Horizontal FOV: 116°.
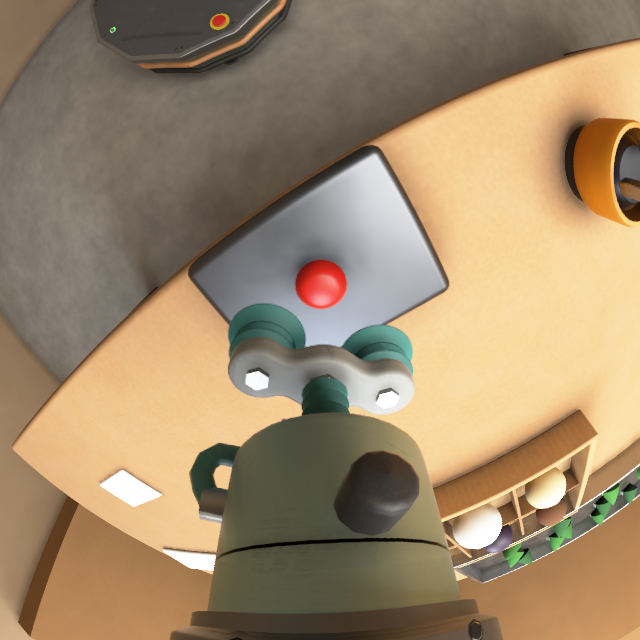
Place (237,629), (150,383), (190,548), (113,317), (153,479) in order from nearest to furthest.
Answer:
1. (237,629)
2. (150,383)
3. (153,479)
4. (190,548)
5. (113,317)

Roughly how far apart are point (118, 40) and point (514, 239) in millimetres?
961

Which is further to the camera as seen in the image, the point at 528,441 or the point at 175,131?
the point at 175,131

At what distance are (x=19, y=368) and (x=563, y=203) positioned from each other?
79.98 inches

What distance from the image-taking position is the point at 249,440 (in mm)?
68

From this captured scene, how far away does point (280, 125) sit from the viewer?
0.827 meters

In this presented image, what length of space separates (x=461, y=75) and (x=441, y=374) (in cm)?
99.8

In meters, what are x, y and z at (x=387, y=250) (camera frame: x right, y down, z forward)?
(0.045, -0.046, 0.203)

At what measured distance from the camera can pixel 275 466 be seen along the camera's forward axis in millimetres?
57

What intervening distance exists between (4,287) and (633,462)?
2.457 metres

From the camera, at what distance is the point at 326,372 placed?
0.355 ft

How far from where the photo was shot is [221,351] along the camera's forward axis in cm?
28.0

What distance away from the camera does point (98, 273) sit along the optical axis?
1038 mm

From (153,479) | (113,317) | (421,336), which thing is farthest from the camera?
(113,317)

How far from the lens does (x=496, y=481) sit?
354 mm

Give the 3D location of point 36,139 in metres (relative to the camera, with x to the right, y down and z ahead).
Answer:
(-1.115, -0.710, 0.738)

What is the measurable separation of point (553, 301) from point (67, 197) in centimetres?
142.5

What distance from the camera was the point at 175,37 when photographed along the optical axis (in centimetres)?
48.2

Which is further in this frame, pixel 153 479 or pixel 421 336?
pixel 153 479

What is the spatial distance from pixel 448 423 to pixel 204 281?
0.992ft

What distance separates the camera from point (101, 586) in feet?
2.388

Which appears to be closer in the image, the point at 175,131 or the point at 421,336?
the point at 421,336

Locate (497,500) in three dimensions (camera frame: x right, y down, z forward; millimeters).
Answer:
(320, 326, 444)
